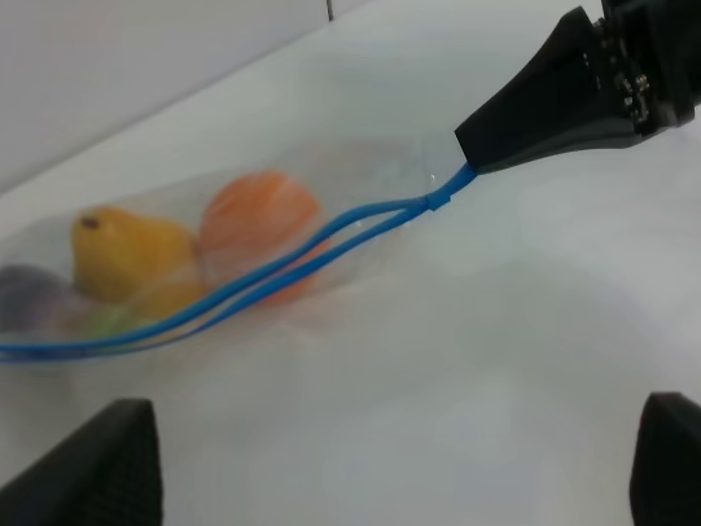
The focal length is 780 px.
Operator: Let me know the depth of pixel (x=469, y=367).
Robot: roughly 45.1 centimeters
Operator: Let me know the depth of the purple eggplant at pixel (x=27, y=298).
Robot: roughly 50.1 centimeters
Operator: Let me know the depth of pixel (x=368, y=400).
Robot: roughly 44.3 centimeters
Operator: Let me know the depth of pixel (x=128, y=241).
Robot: roughly 48.1 centimeters
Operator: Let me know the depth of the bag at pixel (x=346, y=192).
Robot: roughly 56.1 centimeters
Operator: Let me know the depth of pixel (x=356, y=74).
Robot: roughly 64.5 centimeters
